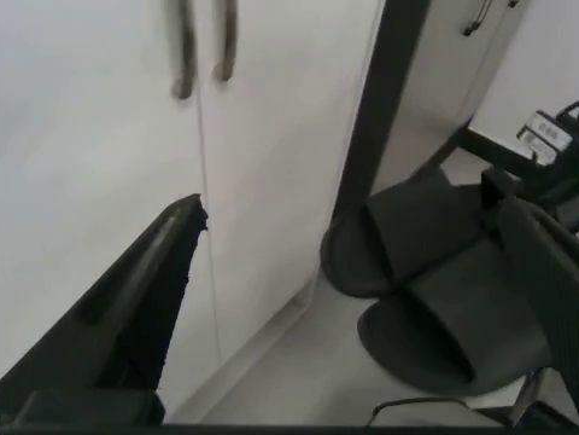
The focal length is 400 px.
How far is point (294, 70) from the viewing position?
1.075 feet

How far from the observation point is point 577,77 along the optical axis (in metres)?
1.118

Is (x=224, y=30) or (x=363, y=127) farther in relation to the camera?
(x=363, y=127)

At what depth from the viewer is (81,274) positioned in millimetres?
229

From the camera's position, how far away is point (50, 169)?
7.59 inches

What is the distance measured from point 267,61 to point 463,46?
0.638 metres

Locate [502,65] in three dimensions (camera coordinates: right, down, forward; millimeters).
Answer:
(695, -496, 1224)

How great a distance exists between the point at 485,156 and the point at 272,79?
1332 millimetres

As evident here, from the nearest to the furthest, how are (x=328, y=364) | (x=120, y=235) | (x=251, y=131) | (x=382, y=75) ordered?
(x=120, y=235) → (x=251, y=131) → (x=382, y=75) → (x=328, y=364)

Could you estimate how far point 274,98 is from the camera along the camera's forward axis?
321 millimetres

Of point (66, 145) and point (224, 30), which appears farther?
point (224, 30)

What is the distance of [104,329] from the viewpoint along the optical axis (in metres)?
0.079

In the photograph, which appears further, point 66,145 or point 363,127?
point 363,127

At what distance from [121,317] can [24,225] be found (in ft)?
0.470

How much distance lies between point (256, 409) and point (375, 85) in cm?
60.0

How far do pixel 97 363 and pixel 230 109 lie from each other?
9.19 inches

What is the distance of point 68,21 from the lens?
0.177 meters

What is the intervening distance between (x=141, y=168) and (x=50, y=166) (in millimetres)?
50

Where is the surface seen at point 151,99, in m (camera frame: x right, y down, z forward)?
(-0.076, -0.065, 0.223)

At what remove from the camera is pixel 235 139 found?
30.2 cm

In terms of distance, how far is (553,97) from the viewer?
1.182 m

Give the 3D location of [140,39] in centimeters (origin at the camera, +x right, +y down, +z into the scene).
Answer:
(-7.6, -9.1, 20.6)

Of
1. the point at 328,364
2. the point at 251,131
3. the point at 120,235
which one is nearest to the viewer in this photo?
the point at 120,235
